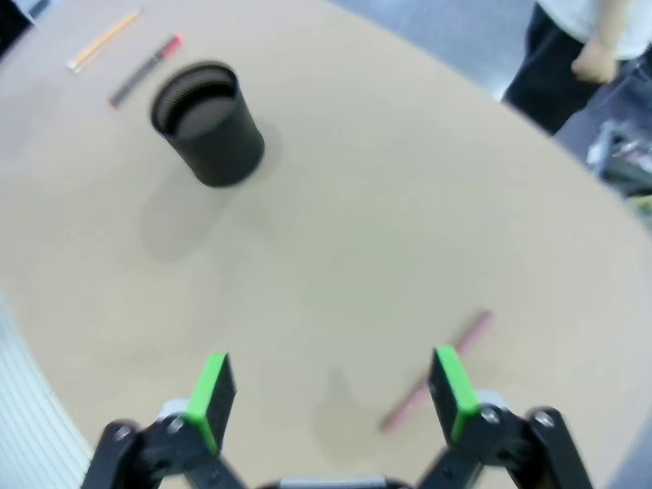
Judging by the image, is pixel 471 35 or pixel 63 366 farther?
pixel 471 35

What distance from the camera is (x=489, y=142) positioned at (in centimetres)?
36.1

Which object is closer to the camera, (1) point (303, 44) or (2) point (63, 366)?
(2) point (63, 366)

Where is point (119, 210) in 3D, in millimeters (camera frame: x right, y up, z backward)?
(-231, 40, -371)

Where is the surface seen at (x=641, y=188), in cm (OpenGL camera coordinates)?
(121.1, 22.5, -104.9)

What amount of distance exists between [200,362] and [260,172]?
196mm

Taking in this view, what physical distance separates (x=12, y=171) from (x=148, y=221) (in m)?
0.300

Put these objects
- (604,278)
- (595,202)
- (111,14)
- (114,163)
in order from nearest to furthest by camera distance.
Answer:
1. (604,278)
2. (595,202)
3. (114,163)
4. (111,14)

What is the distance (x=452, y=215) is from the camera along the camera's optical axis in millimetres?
343

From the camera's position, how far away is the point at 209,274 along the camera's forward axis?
344mm

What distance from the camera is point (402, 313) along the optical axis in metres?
0.322

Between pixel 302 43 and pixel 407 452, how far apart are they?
0.462 metres

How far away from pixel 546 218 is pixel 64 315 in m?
0.531

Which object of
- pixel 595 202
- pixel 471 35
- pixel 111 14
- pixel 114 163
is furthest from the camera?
pixel 471 35

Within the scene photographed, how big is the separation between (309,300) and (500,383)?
19.2 cm

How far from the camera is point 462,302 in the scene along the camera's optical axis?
0.320 metres

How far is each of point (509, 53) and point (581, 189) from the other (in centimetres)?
160.8

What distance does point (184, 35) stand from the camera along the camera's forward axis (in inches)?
17.33

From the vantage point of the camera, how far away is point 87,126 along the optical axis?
0.411 meters

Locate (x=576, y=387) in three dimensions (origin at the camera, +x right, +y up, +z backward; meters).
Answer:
(0.246, -0.138, -0.286)

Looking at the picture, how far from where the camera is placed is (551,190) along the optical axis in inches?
13.49

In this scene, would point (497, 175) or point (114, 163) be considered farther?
point (114, 163)

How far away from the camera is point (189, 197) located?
36.8cm
